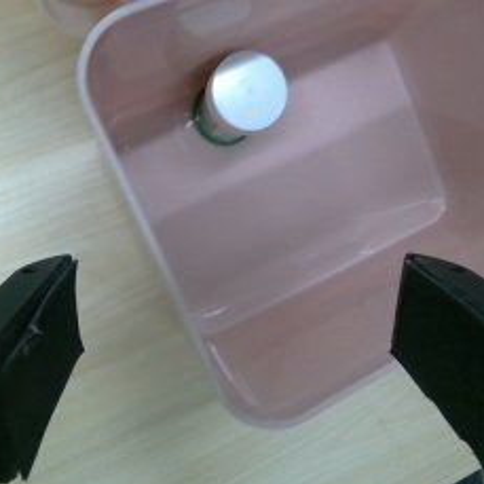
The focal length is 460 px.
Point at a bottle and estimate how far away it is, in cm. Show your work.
Position in the image: (242, 96)
Edge pixels: (212, 73), (268, 128)
Size in pixels = sqrt((268 - 212)^2 + (128 - 73)^2) = 78 px
Real size ≈ 3.9 cm
Distance from the camera = focal length * real size / size in pixels = 460 * 3.9 / 78 = 23.0 cm
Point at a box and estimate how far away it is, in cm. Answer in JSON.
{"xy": [334, 212], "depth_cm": 30.4}
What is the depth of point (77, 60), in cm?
26.7
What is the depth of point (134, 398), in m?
0.285
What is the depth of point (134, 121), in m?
0.275
